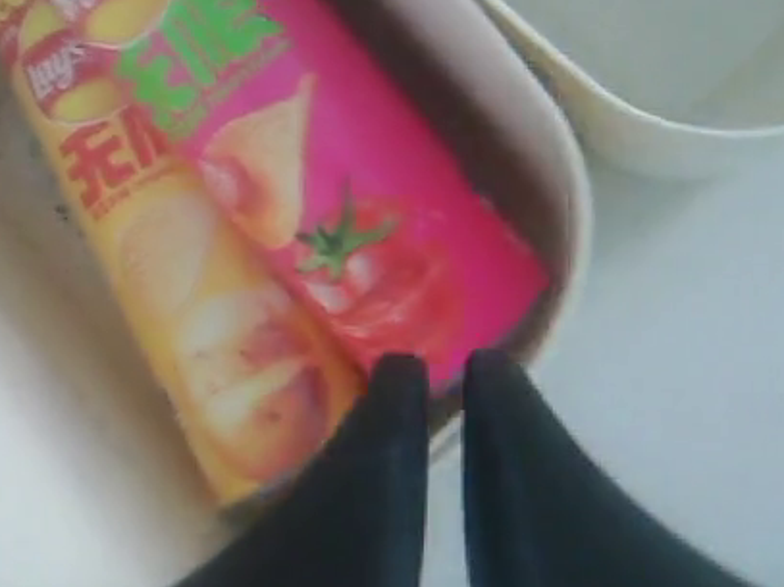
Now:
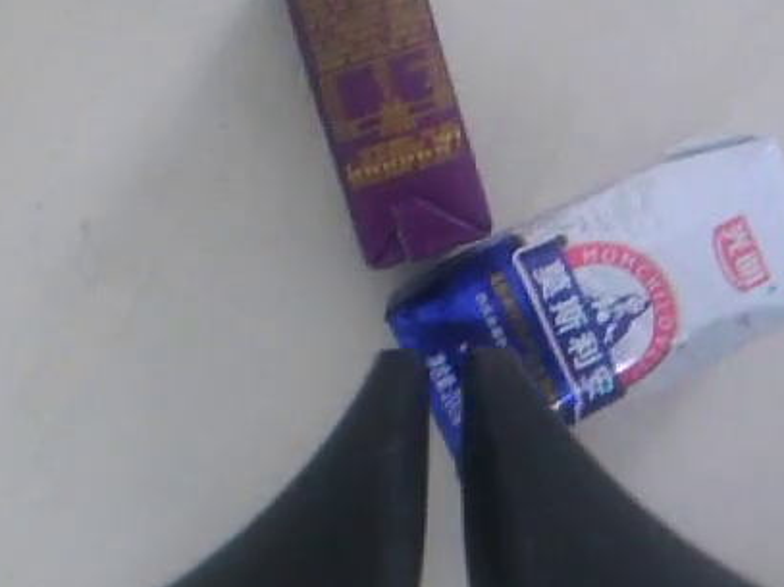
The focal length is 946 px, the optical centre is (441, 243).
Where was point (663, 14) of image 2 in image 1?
out of view
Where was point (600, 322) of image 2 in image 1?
out of view
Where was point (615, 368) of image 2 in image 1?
out of view
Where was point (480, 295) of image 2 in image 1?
out of view
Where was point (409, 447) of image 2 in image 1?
on the gripper
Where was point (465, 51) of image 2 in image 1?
out of view
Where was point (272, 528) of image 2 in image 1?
on the gripper
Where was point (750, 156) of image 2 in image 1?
out of view
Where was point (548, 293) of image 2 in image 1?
out of view
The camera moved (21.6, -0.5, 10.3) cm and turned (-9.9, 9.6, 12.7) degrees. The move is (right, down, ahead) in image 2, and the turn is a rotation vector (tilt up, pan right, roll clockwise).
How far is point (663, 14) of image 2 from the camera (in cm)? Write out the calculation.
Match in image 1: out of view, so can't triangulate
Depth by eye ≈ 26.2 cm
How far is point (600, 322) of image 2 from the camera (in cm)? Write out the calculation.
Match in image 1: out of view, so can't triangulate
Depth by eye ≈ 22.0 cm
